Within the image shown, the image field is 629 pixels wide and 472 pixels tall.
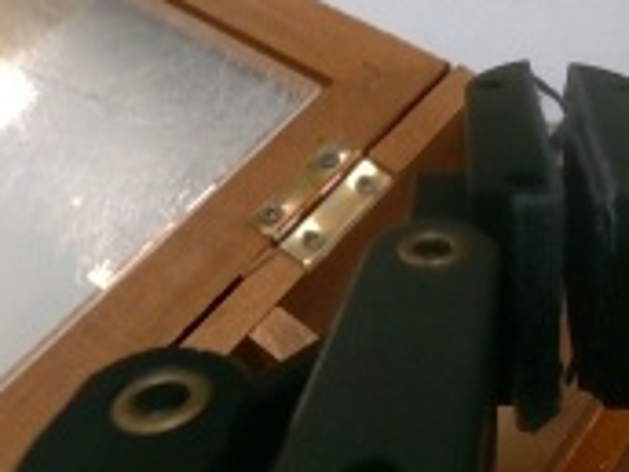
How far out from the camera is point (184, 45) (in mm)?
208

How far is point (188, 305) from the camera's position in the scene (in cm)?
14.9

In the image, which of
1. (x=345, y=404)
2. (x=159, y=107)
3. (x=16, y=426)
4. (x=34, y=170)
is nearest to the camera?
(x=345, y=404)

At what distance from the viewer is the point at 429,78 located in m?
0.166

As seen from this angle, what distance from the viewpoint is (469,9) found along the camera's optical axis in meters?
0.238

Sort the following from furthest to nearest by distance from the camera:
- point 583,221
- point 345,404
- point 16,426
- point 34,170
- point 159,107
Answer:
point 34,170 → point 159,107 → point 16,426 → point 583,221 → point 345,404

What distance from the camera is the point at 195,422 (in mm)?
66

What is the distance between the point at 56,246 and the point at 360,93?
0.088 metres

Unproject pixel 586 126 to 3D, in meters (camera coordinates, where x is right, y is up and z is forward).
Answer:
(0.034, 0.014, 0.095)

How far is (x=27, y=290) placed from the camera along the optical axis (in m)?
0.205

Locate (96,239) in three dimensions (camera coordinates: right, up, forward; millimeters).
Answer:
(-51, -1, 208)

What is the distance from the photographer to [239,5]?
0.191 m

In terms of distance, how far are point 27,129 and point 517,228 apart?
6.81 inches

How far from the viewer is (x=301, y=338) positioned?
14.1cm

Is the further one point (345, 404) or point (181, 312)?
point (181, 312)

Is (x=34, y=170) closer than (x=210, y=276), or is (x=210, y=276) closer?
(x=210, y=276)

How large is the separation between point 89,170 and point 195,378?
0.509ft

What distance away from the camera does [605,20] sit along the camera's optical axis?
0.235 m

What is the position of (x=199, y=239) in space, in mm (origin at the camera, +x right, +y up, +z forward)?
(-20, 0, 156)

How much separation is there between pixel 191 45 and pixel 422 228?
5.36 inches

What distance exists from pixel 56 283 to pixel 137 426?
0.146 meters

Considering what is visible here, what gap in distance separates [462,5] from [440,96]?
9.0 centimetres

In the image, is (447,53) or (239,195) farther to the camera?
(447,53)
